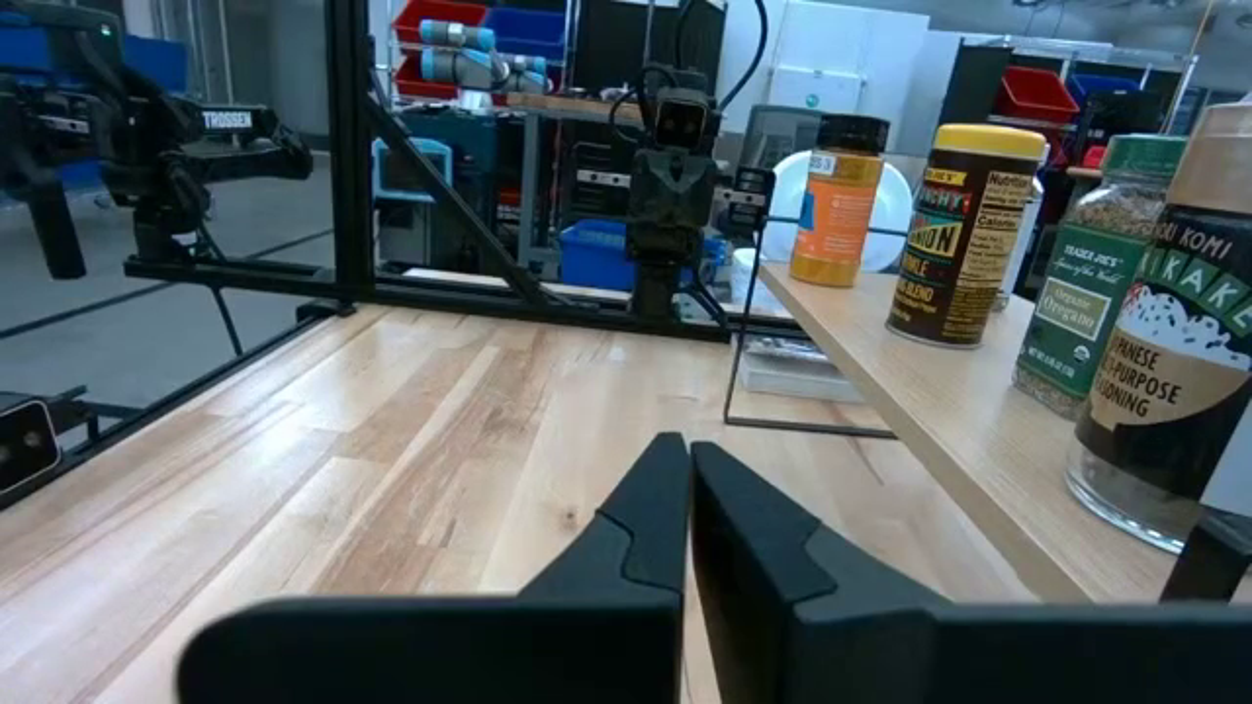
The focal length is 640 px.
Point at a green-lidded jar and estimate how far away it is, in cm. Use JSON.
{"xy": [1110, 218], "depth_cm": 23.7}
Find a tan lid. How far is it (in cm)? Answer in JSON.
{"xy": [1209, 184], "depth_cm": 15.3}
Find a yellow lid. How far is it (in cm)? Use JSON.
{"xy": [1010, 143], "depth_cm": 29.1}
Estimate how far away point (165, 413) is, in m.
0.472
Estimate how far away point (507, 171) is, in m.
2.747
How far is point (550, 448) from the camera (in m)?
0.487
